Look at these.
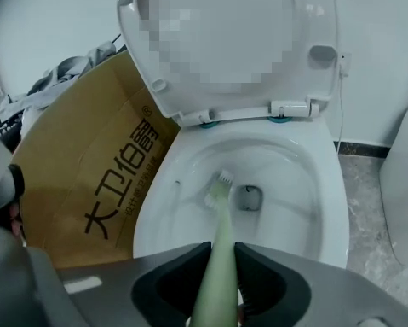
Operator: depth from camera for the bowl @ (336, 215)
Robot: 10.5 centimetres
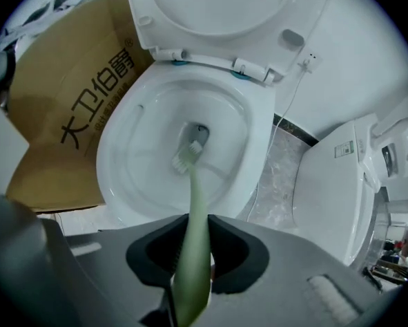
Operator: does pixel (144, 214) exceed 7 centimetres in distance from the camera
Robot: yes
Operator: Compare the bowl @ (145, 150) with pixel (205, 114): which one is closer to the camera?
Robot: the bowl @ (145, 150)
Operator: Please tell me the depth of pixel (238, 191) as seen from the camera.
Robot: 16.5 centimetres
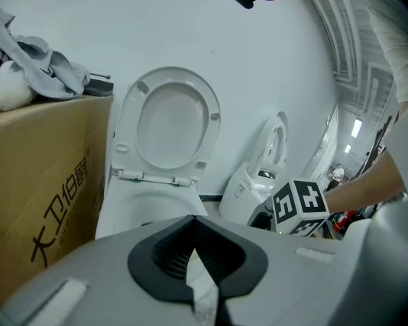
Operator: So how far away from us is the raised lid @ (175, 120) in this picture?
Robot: 37.0 centimetres
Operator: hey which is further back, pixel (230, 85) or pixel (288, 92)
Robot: pixel (288, 92)
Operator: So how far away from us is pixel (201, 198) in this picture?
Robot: 101.4 centimetres
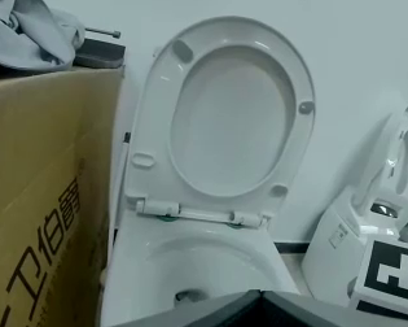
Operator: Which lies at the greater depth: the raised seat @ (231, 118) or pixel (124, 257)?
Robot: the raised seat @ (231, 118)
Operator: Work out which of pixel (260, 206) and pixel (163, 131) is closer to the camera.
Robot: pixel (163, 131)
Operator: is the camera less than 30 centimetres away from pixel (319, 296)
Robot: no
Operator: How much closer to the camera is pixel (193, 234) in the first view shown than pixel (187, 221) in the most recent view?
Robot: 15.8 centimetres
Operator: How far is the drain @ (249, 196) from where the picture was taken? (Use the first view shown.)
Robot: 44.3 centimetres
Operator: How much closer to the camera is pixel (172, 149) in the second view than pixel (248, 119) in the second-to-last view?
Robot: 42.5 centimetres
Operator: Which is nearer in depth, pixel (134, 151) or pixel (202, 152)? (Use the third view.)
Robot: pixel (134, 151)
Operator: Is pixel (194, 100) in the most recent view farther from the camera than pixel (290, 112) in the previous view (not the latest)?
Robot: no
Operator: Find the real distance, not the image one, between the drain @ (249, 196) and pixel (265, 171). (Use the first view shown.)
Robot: 17.1 centimetres
